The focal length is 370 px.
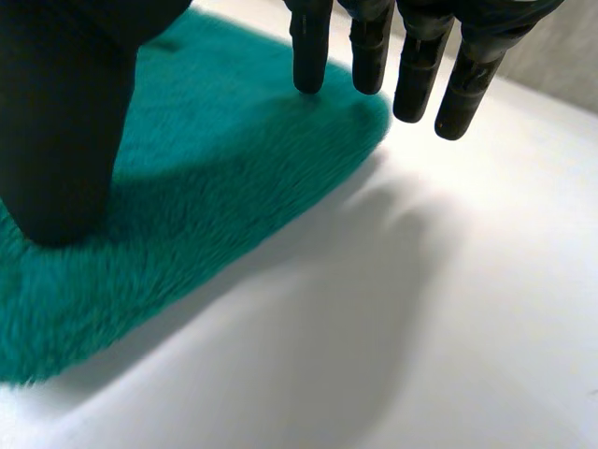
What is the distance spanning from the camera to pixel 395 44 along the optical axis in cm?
60.0

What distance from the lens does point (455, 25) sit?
585mm

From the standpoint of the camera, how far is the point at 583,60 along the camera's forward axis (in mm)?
497

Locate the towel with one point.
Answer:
[215, 168]

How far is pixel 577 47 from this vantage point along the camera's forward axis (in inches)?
19.57

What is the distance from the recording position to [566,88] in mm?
519

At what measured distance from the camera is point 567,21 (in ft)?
1.629

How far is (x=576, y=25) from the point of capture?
0.491m
